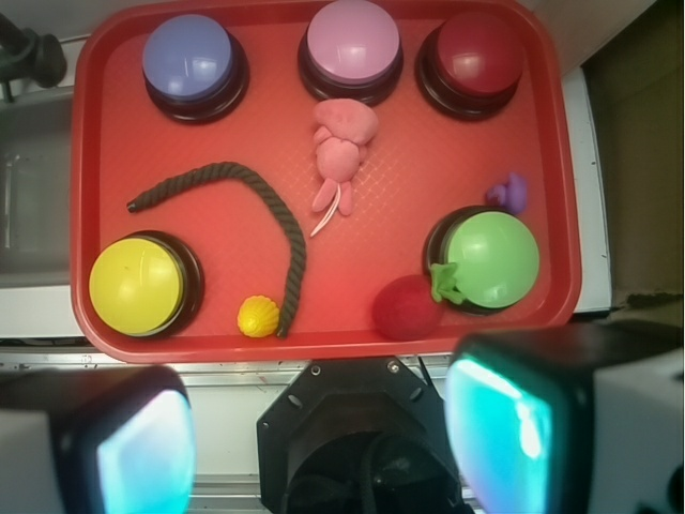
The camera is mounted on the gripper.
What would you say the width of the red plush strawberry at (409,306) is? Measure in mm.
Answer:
Roughly 50 millimeters.
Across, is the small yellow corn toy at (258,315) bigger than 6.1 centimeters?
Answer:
No.
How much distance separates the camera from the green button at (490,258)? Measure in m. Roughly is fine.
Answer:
It's roughly 0.25 meters from the lens.
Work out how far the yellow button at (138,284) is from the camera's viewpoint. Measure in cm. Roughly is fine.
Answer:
The camera is 24 centimeters from the yellow button at (138,284).
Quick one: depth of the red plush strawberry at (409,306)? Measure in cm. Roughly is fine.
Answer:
The red plush strawberry at (409,306) sits about 24 centimeters away.
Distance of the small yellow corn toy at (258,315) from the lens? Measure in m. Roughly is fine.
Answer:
Roughly 0.25 meters.
